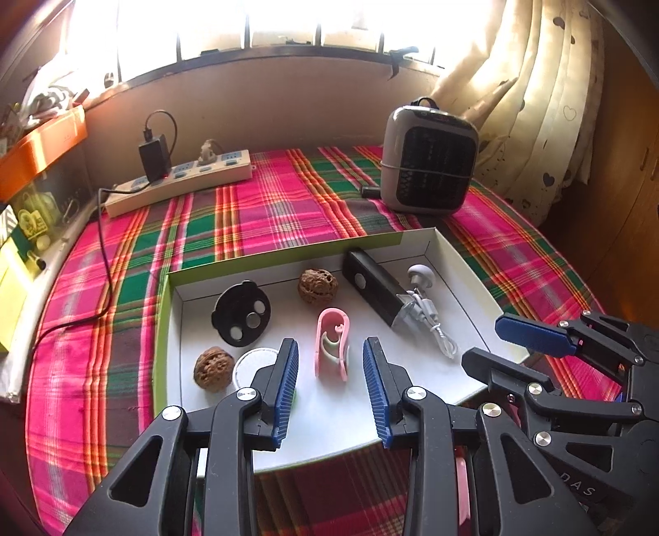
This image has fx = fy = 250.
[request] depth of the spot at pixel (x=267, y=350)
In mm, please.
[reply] about 140 millimetres
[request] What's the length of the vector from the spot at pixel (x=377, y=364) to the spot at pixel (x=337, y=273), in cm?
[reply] about 13.6 centimetres
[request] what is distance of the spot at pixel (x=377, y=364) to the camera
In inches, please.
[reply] about 3.8 inches
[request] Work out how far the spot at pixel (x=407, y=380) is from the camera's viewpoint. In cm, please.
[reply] about 8.8 centimetres
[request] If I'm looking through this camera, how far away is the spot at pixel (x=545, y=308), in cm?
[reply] about 21.4 centimetres
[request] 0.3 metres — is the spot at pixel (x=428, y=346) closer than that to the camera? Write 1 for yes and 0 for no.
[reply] 1
